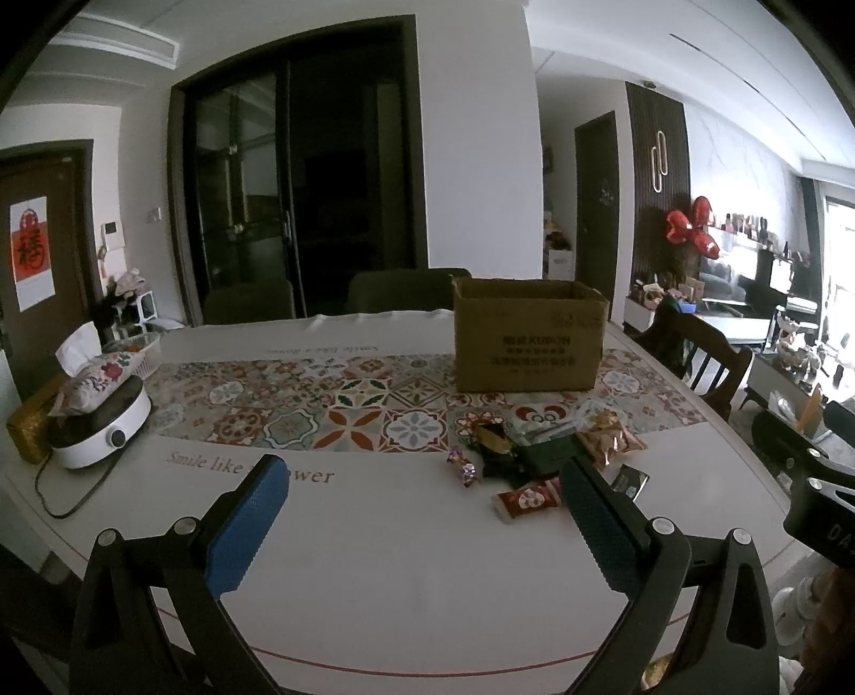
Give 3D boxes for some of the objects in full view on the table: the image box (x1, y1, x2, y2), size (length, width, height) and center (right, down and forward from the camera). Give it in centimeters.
red candy packet: [492, 481, 560, 523], [6.6, 2.3, 2.0], [10.0, 15.3, 28.9] cm
pink wrapped candy: [447, 447, 477, 488], [4.8, 1.8, 2.0], [3.8, 13.2, 34.5] cm

